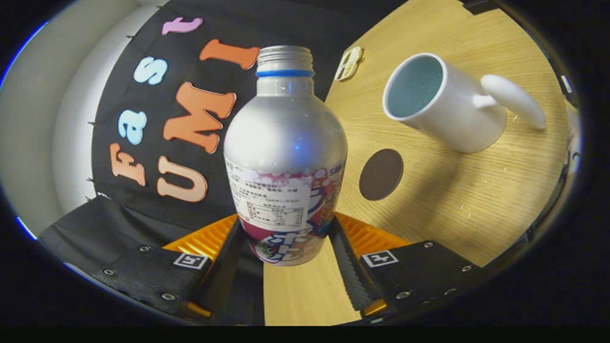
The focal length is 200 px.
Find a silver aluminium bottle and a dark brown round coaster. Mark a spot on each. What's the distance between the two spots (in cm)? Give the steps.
Silver aluminium bottle: pixel (284, 149), depth ≈ 8.2 cm
Dark brown round coaster: pixel (380, 174), depth ≈ 21.5 cm
Offset in the image plane ≈ 12.3 cm
Depth offset = 21.5 − 8.2 = 13.3 cm
Distance = √(offset in the image plane² + depth offset²) = √(12.3² + 13.3²) = 18.1 cm
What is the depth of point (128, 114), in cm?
67.3
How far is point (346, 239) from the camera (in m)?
0.096
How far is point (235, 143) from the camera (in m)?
0.090
